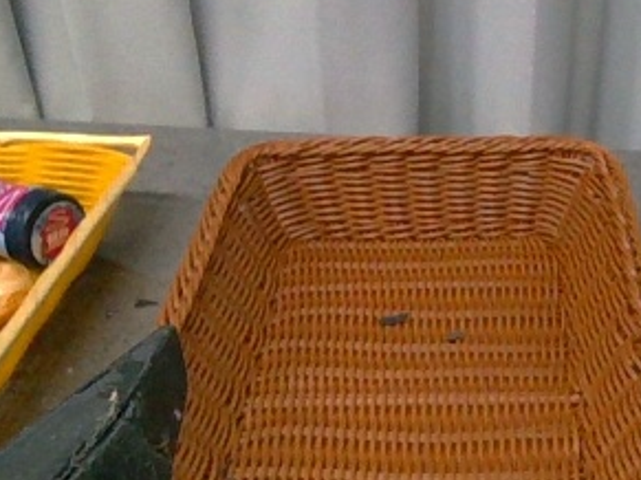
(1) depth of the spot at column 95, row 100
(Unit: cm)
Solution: The spot at column 95, row 100 sits about 74.4 cm away.
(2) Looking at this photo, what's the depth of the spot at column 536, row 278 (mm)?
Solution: About 526 mm from the camera.
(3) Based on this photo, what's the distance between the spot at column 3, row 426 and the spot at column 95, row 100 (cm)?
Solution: I get 33.2 cm.
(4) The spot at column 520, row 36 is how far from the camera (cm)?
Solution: The camera is 63.4 cm from the spot at column 520, row 36.
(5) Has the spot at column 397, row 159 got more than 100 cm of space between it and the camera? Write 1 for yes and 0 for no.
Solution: 0
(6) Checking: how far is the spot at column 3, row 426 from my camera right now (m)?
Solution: The depth is 0.488 m.
